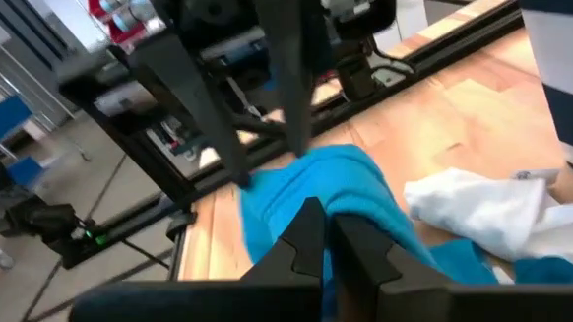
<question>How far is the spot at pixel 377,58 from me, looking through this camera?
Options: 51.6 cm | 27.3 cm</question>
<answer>51.6 cm</answer>
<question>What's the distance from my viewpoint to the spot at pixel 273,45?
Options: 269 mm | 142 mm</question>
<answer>142 mm</answer>
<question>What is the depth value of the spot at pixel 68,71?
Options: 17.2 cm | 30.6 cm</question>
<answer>17.2 cm</answer>
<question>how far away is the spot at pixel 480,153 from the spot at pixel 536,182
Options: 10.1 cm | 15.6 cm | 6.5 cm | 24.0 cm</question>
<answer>10.1 cm</answer>
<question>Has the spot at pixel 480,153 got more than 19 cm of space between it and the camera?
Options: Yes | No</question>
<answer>Yes</answer>
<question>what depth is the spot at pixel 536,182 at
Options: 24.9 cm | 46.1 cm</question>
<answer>24.9 cm</answer>
